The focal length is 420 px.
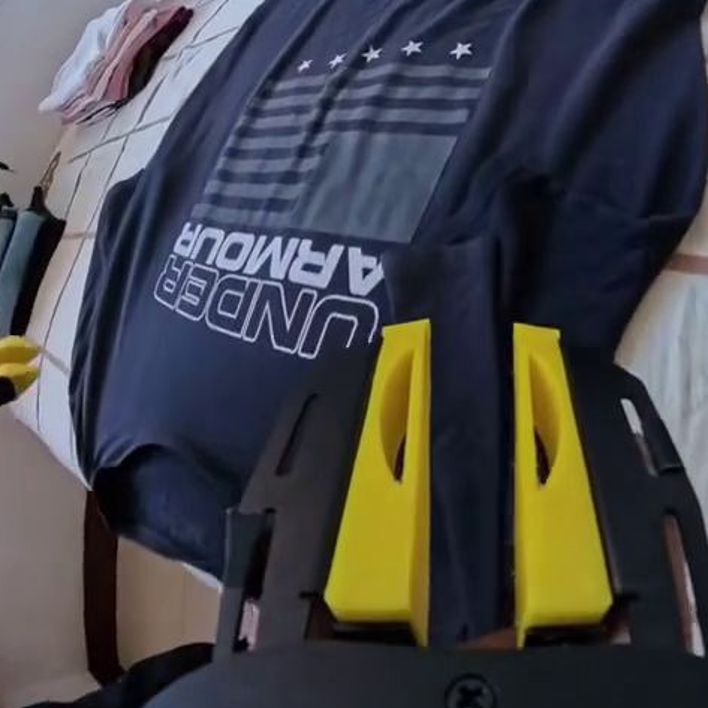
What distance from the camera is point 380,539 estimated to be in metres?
0.07

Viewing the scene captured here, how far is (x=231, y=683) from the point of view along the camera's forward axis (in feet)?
0.16

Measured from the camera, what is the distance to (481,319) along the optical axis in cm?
21.7

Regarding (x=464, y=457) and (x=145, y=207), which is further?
(x=145, y=207)

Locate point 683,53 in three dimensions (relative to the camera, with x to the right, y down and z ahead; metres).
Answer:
(0.220, -0.236, 0.197)

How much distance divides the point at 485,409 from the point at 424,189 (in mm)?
158

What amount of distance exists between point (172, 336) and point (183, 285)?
0.05 metres

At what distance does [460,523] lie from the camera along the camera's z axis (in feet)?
0.66

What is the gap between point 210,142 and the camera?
444 mm

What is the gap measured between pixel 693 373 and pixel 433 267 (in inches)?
6.21

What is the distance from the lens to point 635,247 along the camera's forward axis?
183 millimetres

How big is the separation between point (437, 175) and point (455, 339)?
0.12 metres

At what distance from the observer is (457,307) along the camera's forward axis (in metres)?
0.23

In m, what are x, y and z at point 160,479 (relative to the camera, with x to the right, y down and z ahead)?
(-0.174, 0.104, 0.349)

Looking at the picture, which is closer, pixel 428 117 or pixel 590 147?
pixel 590 147

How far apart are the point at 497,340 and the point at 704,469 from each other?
127 millimetres

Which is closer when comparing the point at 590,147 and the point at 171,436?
the point at 590,147

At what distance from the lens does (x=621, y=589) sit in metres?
0.05

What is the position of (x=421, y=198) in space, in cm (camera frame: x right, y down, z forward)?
(4.1, -10.5, 27.2)

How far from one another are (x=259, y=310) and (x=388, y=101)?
0.649ft

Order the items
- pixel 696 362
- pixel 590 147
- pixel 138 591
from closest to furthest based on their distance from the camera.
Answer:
pixel 696 362
pixel 590 147
pixel 138 591

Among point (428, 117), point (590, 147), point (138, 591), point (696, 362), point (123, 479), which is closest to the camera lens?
point (696, 362)

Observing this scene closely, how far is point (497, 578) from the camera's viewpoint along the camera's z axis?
18.4cm
